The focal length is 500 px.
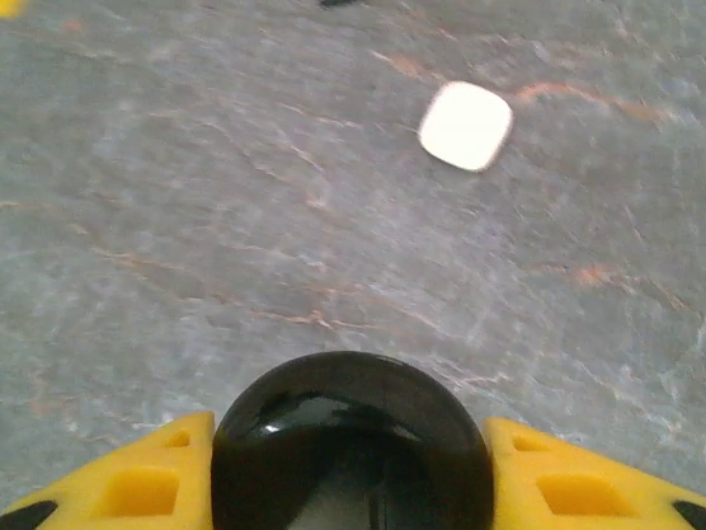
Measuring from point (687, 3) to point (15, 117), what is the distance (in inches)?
17.22

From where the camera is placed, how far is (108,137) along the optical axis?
0.328m

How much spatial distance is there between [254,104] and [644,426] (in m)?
0.287

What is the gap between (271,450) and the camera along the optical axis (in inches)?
2.96

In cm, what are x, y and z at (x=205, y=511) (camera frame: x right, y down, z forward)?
(-1.9, 3.2, 6.5)

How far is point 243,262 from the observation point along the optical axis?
0.297 metres

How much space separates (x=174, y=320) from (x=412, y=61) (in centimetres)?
21.4

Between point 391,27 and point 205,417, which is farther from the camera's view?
point 391,27

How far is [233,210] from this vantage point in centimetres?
30.4

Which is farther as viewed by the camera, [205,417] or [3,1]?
[3,1]

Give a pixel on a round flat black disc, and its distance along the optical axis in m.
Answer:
[349, 462], 0.074 m

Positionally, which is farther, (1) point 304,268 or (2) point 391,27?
(2) point 391,27

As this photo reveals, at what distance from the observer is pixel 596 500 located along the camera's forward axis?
0.065 meters

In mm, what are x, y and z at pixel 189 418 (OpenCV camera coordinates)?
(-29, 27, 88)

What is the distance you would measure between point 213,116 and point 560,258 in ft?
0.749

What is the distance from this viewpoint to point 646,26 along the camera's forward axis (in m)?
0.287

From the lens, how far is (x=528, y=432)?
0.270 ft

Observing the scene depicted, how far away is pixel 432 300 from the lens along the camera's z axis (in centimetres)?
27.6
